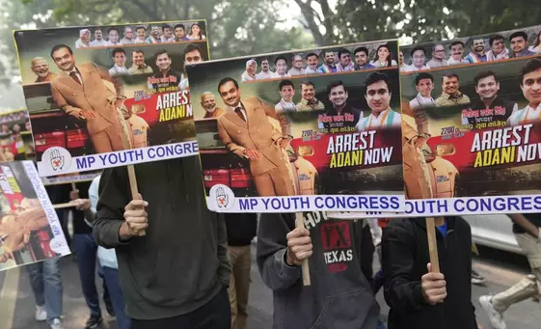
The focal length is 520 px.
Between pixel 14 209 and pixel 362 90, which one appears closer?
pixel 362 90

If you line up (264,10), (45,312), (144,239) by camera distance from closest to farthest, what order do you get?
(144,239) < (45,312) < (264,10)

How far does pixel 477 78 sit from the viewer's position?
206 cm

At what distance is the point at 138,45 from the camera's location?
7.83 feet

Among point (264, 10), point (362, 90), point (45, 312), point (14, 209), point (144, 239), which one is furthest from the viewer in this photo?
point (264, 10)

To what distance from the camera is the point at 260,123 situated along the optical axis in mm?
2119

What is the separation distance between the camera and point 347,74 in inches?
78.3

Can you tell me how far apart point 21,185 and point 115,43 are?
1.83 meters

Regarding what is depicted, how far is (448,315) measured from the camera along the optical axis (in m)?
2.28

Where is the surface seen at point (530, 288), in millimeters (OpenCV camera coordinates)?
(2190, 1047, 4348)

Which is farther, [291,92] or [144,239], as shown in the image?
[144,239]

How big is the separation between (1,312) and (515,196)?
20.7 ft

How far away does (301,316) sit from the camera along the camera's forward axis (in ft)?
7.27

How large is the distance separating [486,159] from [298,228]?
812 mm

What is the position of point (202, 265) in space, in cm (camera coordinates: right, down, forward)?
(-34, 50, 254)

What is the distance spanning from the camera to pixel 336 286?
2.21 meters

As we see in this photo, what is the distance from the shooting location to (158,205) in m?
2.53

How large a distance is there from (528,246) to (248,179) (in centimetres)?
289

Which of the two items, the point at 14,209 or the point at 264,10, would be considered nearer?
the point at 14,209

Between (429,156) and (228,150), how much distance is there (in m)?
0.84

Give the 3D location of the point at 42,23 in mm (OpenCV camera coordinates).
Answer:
(-8809, -5447, 19989)

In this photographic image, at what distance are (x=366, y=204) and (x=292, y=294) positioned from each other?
54 centimetres

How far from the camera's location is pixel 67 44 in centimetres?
227
